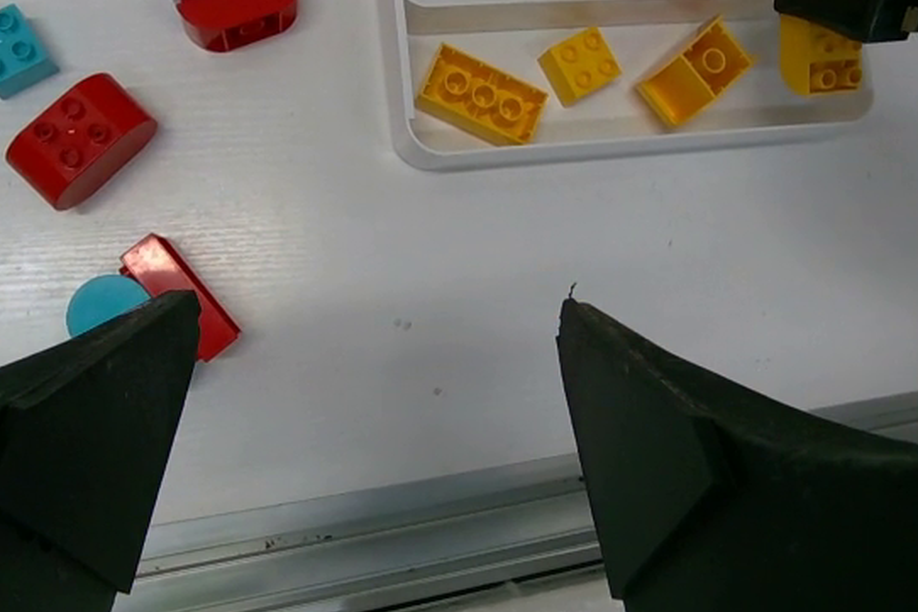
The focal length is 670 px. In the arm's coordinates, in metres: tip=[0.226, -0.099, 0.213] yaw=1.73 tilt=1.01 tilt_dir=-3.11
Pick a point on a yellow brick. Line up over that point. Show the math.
Yellow brick: pixel (466, 94)
Going straight down, the gripper lands at: (316, 313)
Gap right in the image ≈ 0.077 m
Gap up in the image ≈ 0.117 m
Image right, in the arm's axes = (cos(yaw), sin(yaw)) = (cos(1.73), sin(1.73)) = (-0.159, 0.987)
Image up, in the arm's axes = (-sin(yaw), cos(yaw)) = (-0.987, -0.159)
Move = gap right * image right + gap up * image up = 0.077 * (-0.159, 0.987) + 0.117 * (-0.987, -0.159) = (-0.128, 0.057) m
New position = tip + move = (0.226, -0.099) + (-0.128, 0.057) = (0.098, -0.042) m
Distance to move = sqrt((-0.128)^2 + 0.057^2) = 0.140 m
Already lined up (within 0.02 m)? 0.140 >= 0.02, so no
